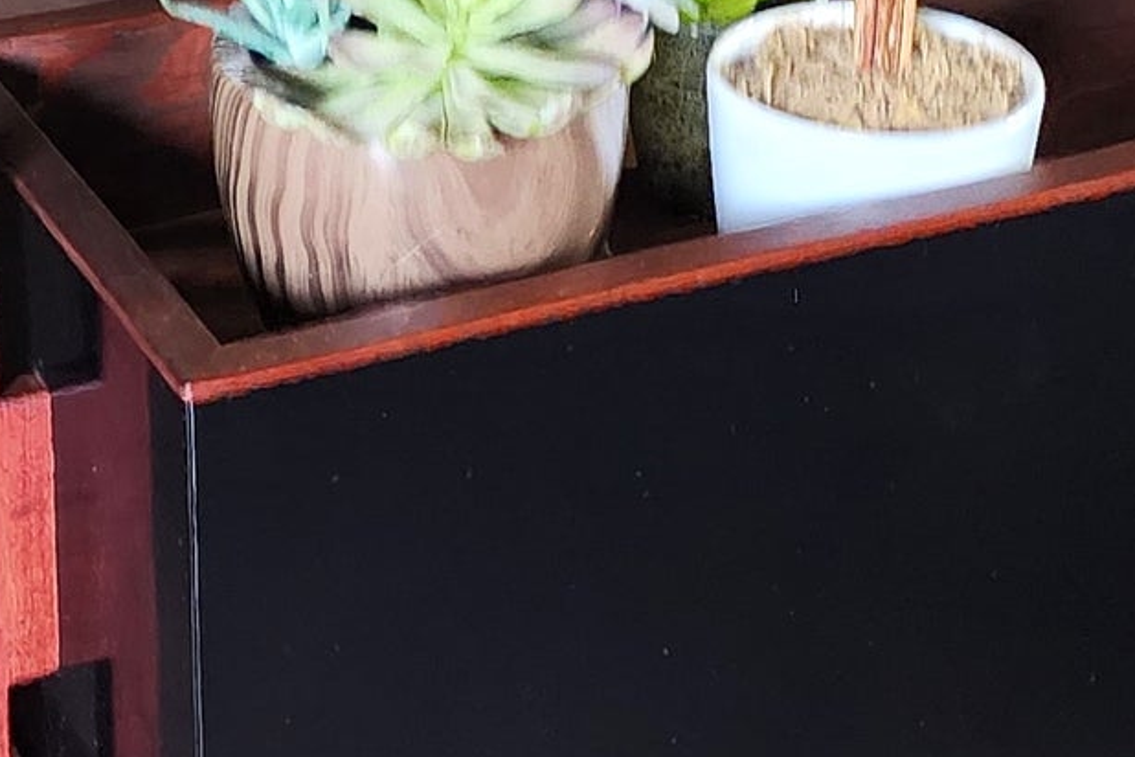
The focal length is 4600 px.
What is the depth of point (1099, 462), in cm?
206.8
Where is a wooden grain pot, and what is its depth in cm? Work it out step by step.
Location: (399, 204)
Opposite edges: (221, 195), (608, 208)
Size in the image = sqrt((608 - 221)^2 + (208 - 195)^2) = 387 px
Actual size: about 16.6 cm
Depth = focal length * actual size / size in the image = 4600 * 16.6 / 387 = 197.3 cm
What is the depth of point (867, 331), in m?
2.003
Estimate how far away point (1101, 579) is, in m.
2.087
